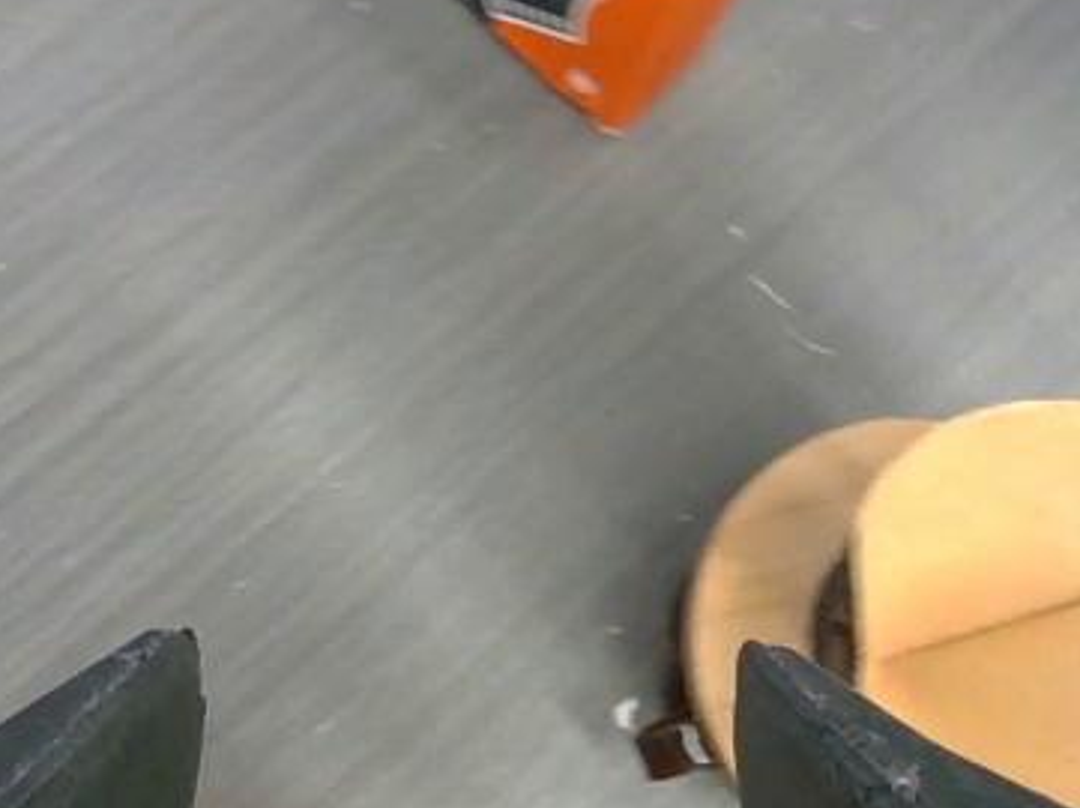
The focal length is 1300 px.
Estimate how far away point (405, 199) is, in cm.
44.2
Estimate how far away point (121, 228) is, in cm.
43.1
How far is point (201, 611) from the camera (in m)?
0.415
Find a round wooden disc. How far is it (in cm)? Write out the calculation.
Pixel: (779, 537)
Edges: (695, 712), (850, 425)
Size in the image = sqrt((850 - 695)^2 + (712 - 425)^2) = 326 px
Physical size: about 8.7 cm
Distance = focal length * physical size / size in the image = 1300 * 8.7 / 326 = 34.7 cm
